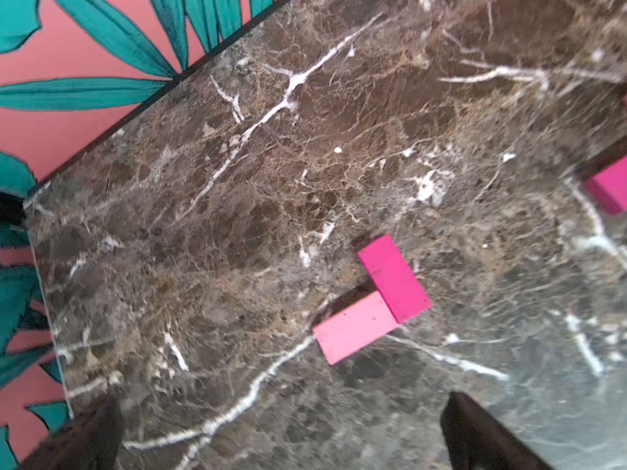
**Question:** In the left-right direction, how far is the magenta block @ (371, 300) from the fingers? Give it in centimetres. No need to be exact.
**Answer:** My estimate is 7 centimetres to the right.

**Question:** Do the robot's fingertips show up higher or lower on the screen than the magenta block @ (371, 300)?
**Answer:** In the camera image, the robot's fingertips appear lower than the magenta block @ (371, 300).

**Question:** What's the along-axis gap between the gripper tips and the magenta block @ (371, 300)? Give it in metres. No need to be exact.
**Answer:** Roughly 0.15 metres.

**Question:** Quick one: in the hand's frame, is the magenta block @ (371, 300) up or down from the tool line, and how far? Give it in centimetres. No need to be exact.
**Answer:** It's 8 centimetres down.

